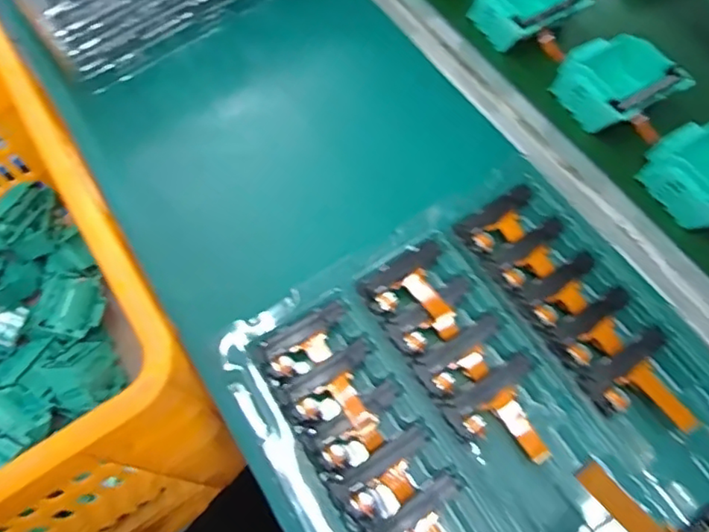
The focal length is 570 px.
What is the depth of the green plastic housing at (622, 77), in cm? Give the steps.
Endpoints: (561, 106), (660, 50)
True span ≈ 9.4 cm
Span in the image = sqrt((660 - 561)^2 + (106 - 50)^2) = 114 px
Depth = focal length * true span / span in the image = 570 * 9.4 / 114 = 47.0 cm
